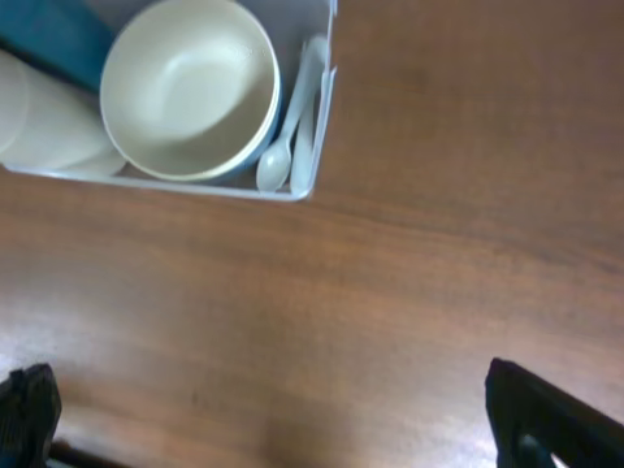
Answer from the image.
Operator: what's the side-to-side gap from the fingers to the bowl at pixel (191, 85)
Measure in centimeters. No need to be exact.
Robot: 8cm left.
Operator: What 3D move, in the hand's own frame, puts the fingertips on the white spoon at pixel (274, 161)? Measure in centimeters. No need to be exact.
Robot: 1cm right, then 4cm down, then 35cm forward.
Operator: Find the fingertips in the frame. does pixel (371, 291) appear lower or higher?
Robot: Higher.
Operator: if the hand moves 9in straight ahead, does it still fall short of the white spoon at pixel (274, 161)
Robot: Yes.
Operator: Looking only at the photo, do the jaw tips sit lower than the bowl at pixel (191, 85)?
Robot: Yes.
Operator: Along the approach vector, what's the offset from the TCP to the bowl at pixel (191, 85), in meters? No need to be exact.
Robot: 0.39m.
